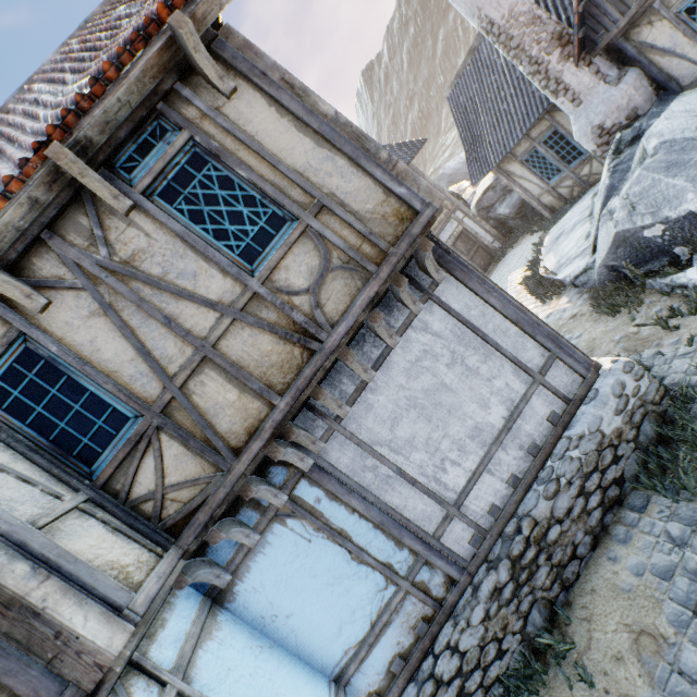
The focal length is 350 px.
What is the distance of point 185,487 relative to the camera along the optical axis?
333 cm

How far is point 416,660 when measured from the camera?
4059mm

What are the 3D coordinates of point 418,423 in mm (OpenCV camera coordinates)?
(859, 912, 4262)

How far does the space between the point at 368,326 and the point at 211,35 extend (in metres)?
3.39

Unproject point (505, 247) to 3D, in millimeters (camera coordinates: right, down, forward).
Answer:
(7031, -4501, 15570)

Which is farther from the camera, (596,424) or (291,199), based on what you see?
(596,424)

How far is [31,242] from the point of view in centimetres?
325

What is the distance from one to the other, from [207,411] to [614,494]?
4898 mm

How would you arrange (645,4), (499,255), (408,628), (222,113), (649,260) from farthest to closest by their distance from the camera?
(499,255)
(645,4)
(649,260)
(408,628)
(222,113)

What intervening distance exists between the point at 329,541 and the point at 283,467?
3.34ft

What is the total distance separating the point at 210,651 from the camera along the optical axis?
331 cm

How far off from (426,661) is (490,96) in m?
14.8

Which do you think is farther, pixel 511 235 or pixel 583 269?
pixel 511 235

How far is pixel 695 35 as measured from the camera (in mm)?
6879

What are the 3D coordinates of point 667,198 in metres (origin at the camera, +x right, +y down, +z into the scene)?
(5.02, -2.36, 5.49)

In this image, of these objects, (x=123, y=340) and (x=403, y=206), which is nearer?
(x=123, y=340)

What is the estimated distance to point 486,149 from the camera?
12289 mm

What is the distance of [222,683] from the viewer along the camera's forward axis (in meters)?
3.11

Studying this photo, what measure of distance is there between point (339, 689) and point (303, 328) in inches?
159

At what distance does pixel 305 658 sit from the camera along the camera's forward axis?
3.96 metres

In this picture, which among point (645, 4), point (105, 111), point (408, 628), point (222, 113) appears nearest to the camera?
point (105, 111)

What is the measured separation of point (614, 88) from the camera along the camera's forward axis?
311 inches

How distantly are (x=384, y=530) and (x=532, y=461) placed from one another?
204cm
